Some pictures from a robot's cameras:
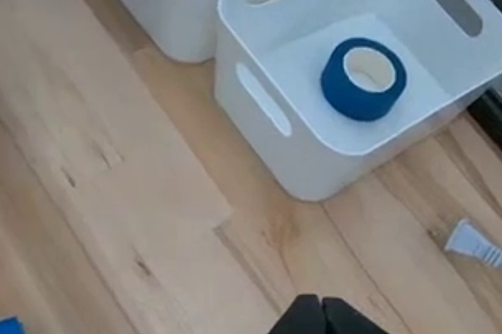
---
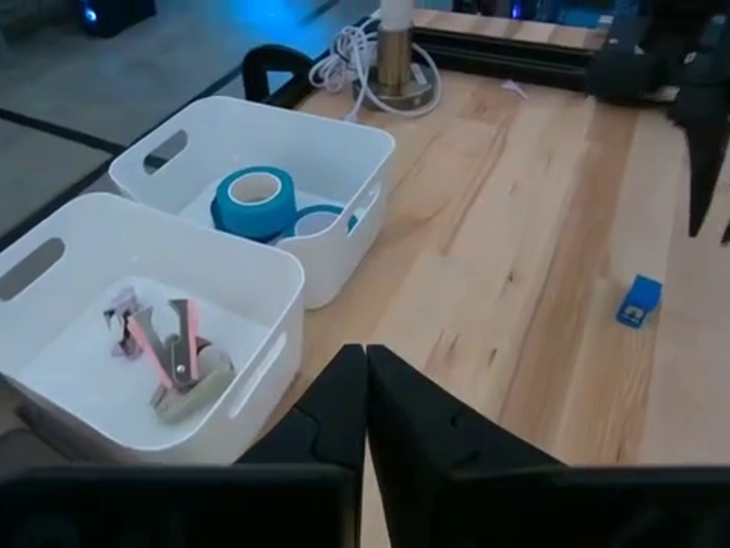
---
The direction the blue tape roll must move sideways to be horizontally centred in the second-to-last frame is left.
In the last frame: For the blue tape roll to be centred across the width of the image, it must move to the right.
